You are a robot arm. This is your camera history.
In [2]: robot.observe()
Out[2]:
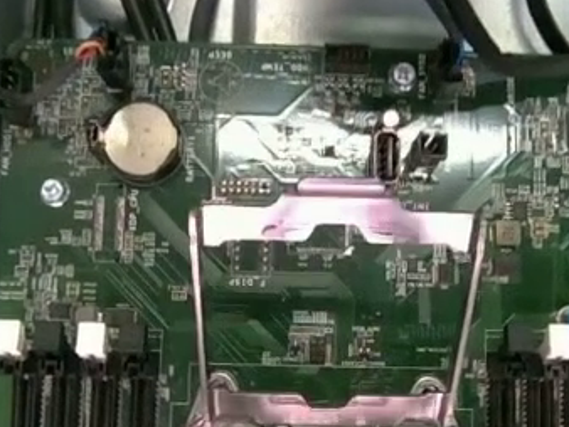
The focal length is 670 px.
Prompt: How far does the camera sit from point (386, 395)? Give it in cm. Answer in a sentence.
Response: Looking through the camera, point (386, 395) is about 17.2 cm away.

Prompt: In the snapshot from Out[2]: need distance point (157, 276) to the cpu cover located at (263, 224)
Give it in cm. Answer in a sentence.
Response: Going straight from point (157, 276) to the cpu cover located at (263, 224) covers 5.3 cm.

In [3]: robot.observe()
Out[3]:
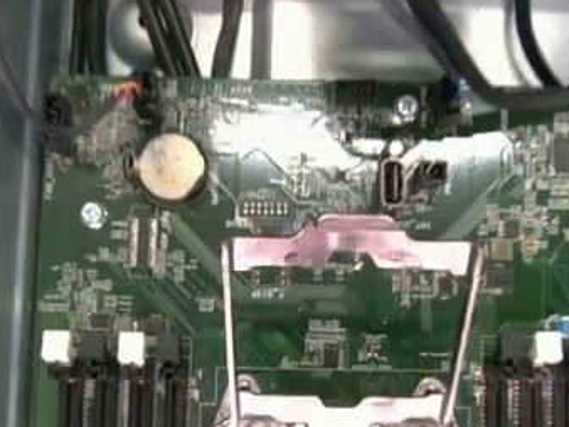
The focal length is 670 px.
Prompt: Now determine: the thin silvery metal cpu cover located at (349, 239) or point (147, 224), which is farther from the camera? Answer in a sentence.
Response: Of the thin silvery metal cpu cover located at (349, 239) and point (147, 224), the more remote from the camera is point (147, 224).

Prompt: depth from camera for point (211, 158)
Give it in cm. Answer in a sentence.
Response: The depth of point (211, 158) is 20.9 cm.

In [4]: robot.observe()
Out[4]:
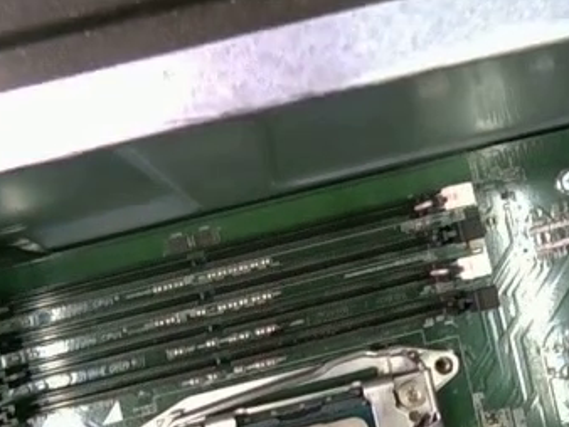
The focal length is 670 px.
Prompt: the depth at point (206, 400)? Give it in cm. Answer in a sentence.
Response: From the viewpoint of this photo, point (206, 400) is 20.1 cm away.

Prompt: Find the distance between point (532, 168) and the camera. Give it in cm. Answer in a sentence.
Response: The distance from the camera to point (532, 168) is 20.9 cm.

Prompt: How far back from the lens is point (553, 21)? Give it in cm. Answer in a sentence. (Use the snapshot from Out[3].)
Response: The distance from the camera to point (553, 21) comes out to 23.0 cm.

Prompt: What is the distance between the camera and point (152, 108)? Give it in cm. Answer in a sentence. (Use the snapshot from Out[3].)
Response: Point (152, 108) appears at a camera distance of 20.7 cm.

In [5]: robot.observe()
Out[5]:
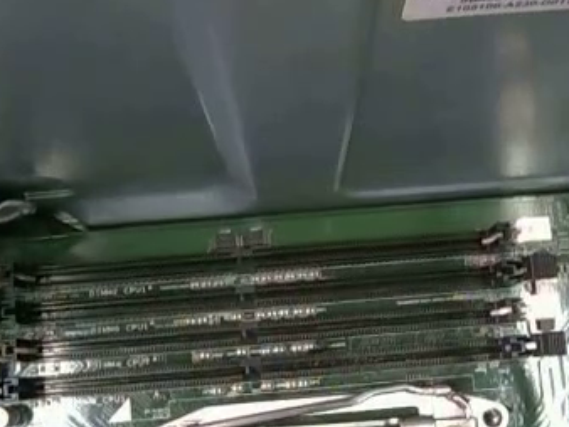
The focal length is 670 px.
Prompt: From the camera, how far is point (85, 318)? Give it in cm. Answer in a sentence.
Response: Relative to the camera, point (85, 318) sits at a depth of 18.6 cm.

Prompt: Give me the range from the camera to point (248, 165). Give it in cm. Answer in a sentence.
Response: By my estimate, point (248, 165) is 16.0 cm from the camera.

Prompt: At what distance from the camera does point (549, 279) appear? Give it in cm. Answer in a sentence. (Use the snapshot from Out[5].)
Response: The estimated depth of point (549, 279) from the camera is 17.5 cm.

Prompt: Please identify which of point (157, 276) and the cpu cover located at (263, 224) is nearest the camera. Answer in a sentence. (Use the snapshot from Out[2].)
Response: The nearer to the camera, of point (157, 276) and the cpu cover located at (263, 224), is the cpu cover located at (263, 224).

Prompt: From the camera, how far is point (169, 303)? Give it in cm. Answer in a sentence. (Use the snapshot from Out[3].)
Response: Point (169, 303) sits 20.0 cm from the camera.

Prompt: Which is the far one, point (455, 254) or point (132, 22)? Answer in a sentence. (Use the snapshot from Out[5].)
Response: For point (455, 254) versus point (132, 22), the deeper object is point (455, 254).

